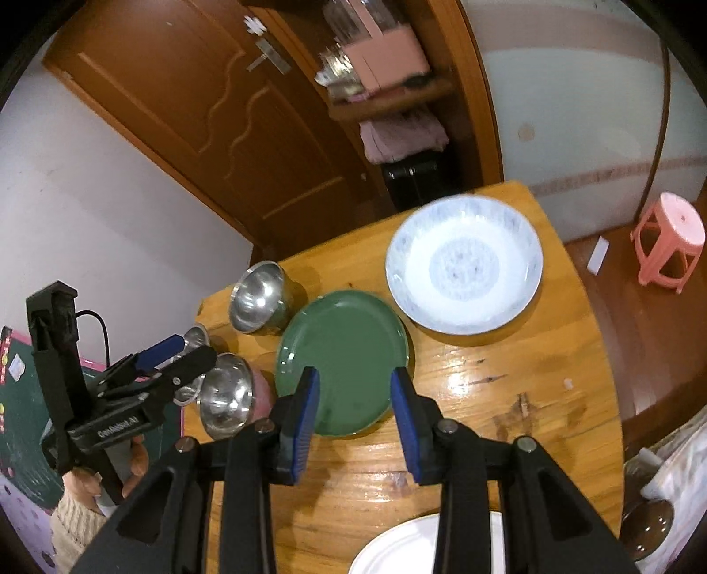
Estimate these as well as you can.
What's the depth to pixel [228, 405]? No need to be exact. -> 33 cm.
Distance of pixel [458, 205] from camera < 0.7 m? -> Yes.
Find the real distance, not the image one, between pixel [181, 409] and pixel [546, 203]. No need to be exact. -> I'd say 128 cm.
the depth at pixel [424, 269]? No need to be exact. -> Depth: 31 cm.
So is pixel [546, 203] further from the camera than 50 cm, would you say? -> Yes.
